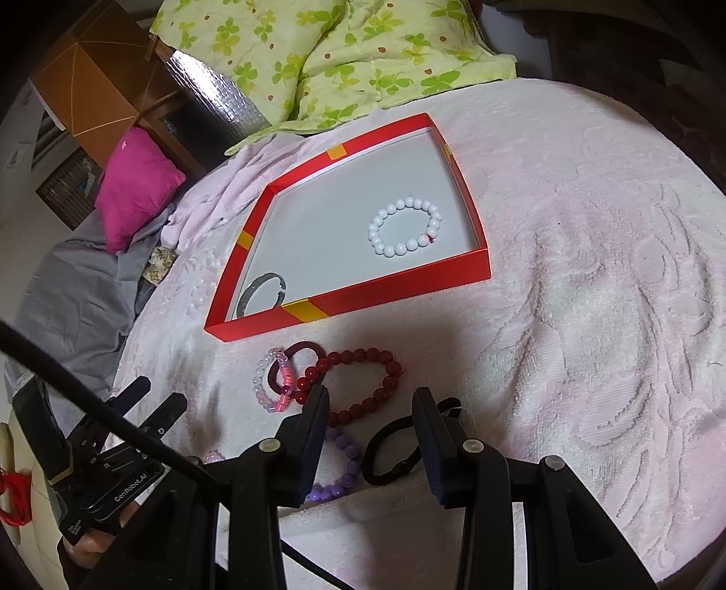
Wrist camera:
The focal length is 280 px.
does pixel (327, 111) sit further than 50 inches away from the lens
No
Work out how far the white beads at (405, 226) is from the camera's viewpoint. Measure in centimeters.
22.9
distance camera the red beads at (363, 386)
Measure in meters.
0.178
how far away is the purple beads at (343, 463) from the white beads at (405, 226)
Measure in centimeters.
19.1
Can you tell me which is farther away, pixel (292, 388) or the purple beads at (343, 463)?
pixel (292, 388)
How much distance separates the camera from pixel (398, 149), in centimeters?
30.6
